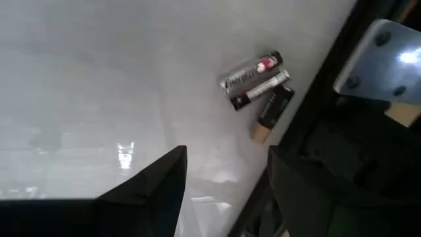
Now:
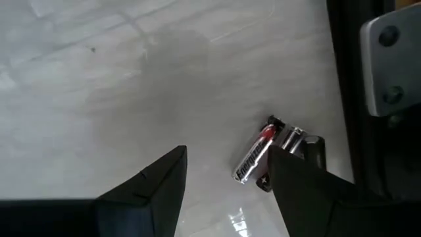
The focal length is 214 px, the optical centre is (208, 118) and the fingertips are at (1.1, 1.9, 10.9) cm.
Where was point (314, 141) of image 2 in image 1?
[289, 89]
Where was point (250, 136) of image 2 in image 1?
[247, 59]
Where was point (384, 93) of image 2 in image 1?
[351, 78]
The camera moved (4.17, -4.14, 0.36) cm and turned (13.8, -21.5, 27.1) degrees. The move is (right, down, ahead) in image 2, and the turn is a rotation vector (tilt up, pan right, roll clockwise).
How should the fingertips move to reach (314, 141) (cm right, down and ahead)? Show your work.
In image 1: (289, 89)
Lens distortion: small
Corrected for the turn = (289, 89) rotated by (-13.8, 21.5, -27.1) degrees = (378, 77)
Shift in x = 378 - 314 = 64 px
Pixels from centre = 378 - 208 = 170 px
Depth = (focal length × move right - pixels from centre × move ahead) / shift = (214 × 4.17 - 170 × 0.36) / 64 = (892.38 - 61.2) / 64 = 831.18 / 64 = 13.0 cm
Right of the camera = (x - centre x) × depth / focal length = (314 - 208) × 13.0 / 214 = 6.4 cm
Down from the camera = (y - centre y) × depth / focal length = (141 - 118) × 13.0 / 214 = 1.4 cm
From the fingertips = (right, down, depth) - fingertips = (6.4, 1.4, 13.0) - (1.1, 1.9, 10.9) = (5.3, -0.5, 2.1) cm
Is that point where the fingertips would close? no
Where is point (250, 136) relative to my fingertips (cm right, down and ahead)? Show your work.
In image 1: (247, 59)
Lens distortion: small
Corrected for the turn = (247, 59) rotated by (-13.8, 21.5, -27.1) degrees = (310, 75)
Shift in y = 75 - 136 = -61 px
Pixels from centre = 75 - 118 = -43 px
Depth = (focal length × move down - pixels from centre × move ahead) / shift = (214 × (-4.14) - (-43) × 0.36) / (-61) = (-885.96 - (-15.48)) / (-61) = -870.48 / (-61) = 14.3 cm
Right of the camera = (x - centre x) × depth / focal length = (250 - 208) × 14.3 / 214 = 2.8 cm
Down from the camera = (y - centre y) × depth / focal length = (136 - 118) × 14.3 / 214 = 1.2 cm
From the fingertips = (right, down, depth) - fingertips = (2.8, 1.2, 14.3) - (1.1, 1.9, 10.9) = (1.7, -0.7, 3.4) cm
Is that point where the fingertips would close? no
